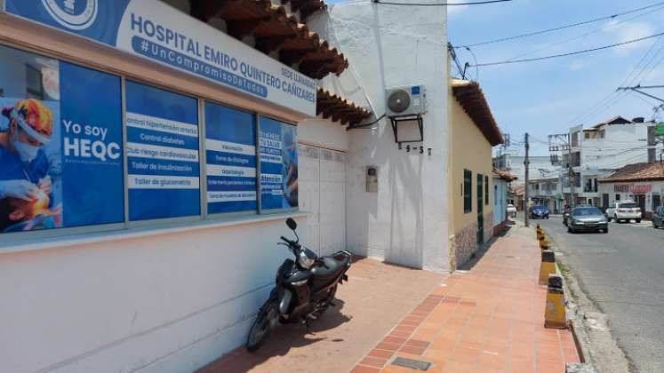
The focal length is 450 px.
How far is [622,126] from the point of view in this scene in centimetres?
5341

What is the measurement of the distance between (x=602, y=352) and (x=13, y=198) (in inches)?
235

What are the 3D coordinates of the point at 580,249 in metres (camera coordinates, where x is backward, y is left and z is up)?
(-16.16, -8.96, -2.26)

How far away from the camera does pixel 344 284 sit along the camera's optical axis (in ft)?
24.8

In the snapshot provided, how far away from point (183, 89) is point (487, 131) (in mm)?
14158

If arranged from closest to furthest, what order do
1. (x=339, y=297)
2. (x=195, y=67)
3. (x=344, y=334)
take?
(x=195, y=67) → (x=344, y=334) → (x=339, y=297)

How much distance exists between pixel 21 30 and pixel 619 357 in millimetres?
6370

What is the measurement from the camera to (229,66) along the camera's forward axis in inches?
174

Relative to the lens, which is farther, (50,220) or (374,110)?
(374,110)

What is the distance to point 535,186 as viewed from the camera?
75.2 meters

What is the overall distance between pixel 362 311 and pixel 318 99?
140 inches

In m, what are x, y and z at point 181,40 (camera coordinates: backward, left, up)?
(-3.80, 1.27, 1.24)

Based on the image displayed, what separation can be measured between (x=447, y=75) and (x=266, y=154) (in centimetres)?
531

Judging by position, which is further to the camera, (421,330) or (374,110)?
(374,110)

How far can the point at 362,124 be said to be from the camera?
382 inches

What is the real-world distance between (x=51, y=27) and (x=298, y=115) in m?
3.50

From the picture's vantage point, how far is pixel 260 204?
17.4ft

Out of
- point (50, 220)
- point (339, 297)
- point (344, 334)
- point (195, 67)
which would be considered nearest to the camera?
point (50, 220)

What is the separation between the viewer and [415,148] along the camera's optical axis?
9.27 meters

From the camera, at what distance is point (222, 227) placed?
455 centimetres

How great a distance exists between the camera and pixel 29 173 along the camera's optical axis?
285 centimetres

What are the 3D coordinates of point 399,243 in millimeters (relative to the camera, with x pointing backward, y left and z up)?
(-9430, -1420, -1205)

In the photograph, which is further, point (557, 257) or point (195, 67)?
point (557, 257)
